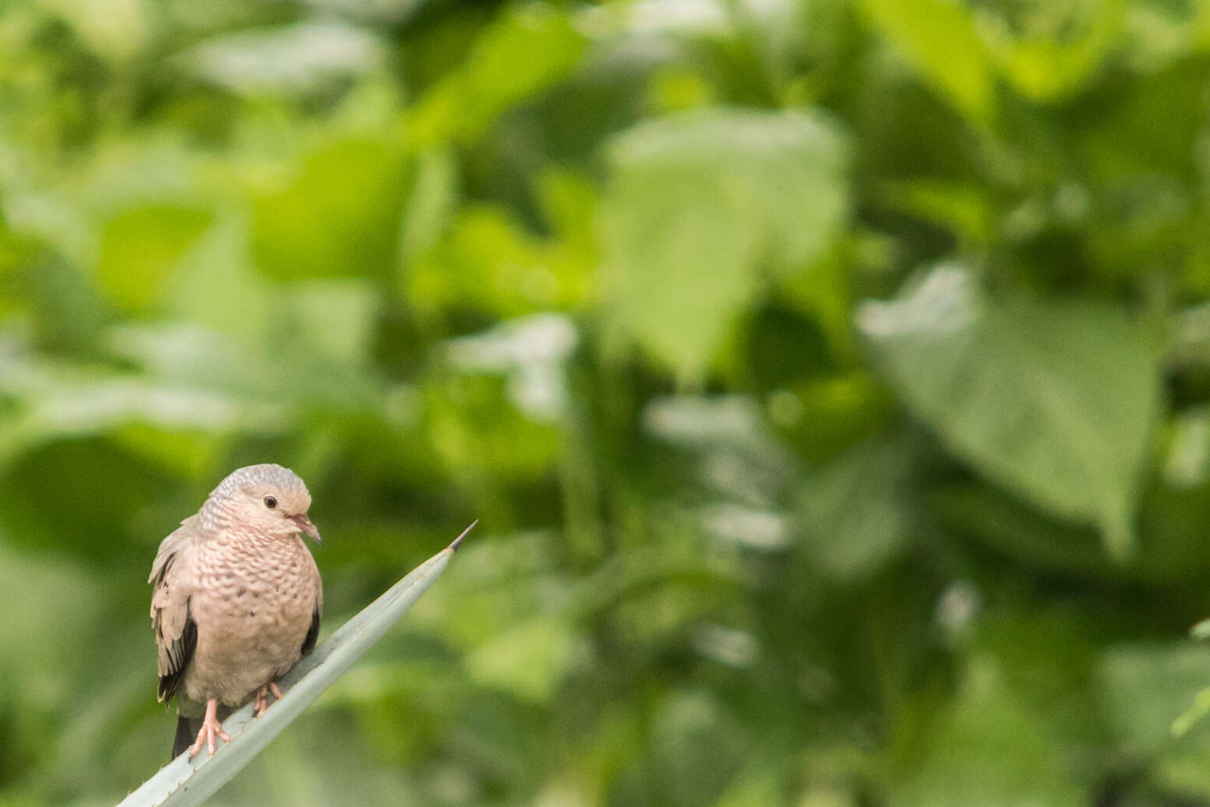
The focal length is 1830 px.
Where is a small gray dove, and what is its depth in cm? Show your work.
Location: (235, 599)
Opposite edges: (191, 755), (274, 465)
Apparent size = √((274 - 191)² + (755 - 465)²) = 302 px
Real size ≈ 11.5 cm
Depth = focal length · real size / apparent size = 1830 · 11.5 / 302 = 69.7 cm
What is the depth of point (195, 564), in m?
0.725
